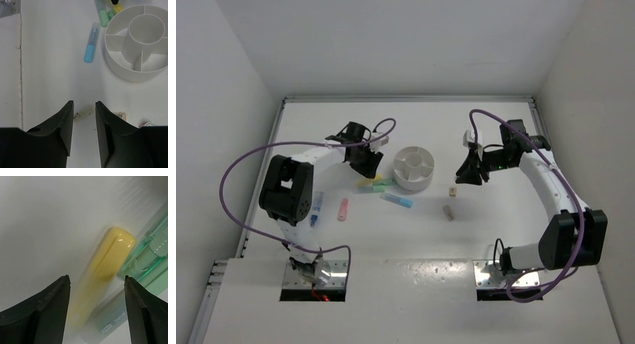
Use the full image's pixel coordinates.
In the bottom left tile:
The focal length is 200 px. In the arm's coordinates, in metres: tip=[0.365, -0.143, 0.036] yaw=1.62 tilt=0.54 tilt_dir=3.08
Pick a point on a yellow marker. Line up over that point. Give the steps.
Yellow marker: pixel (103, 262)
Going straight down, the gripper lands at: (95, 272)
Error right in the picture ~ 0.007 m
Error up in the picture ~ 0.010 m
Picture right, in the arm's axes = (cos(yaw), sin(yaw)) = (cos(1.62), sin(1.62)) = (-0.049, 0.999)
Picture up, in the arm's axes = (-sin(yaw), cos(yaw)) = (-0.999, -0.049)
Move = error right * picture right + error up * picture up = 0.007 * (-0.049, 0.999) + 0.010 * (-0.999, -0.049) = (-0.010, 0.007) m
Target = tip + move = (0.365, -0.143) + (-0.010, 0.007) = (0.355, -0.136) m
Distance to move = sqrt((-0.010)**2 + 0.007**2) = 0.012 m
Lined up before the move (within 0.02 m)? 0.012 < 0.02, so yes
